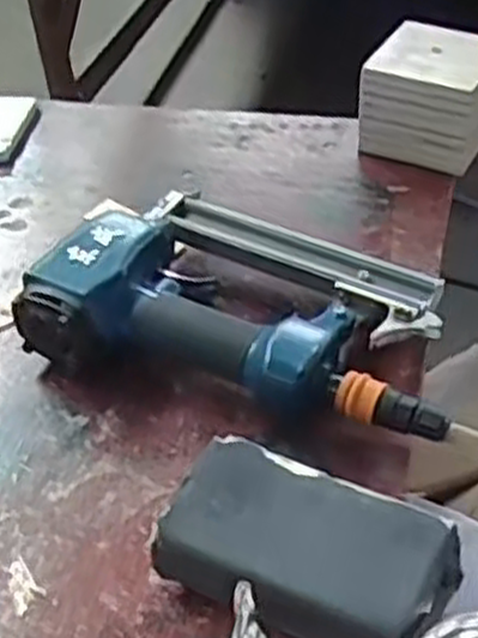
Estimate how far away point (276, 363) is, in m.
0.551
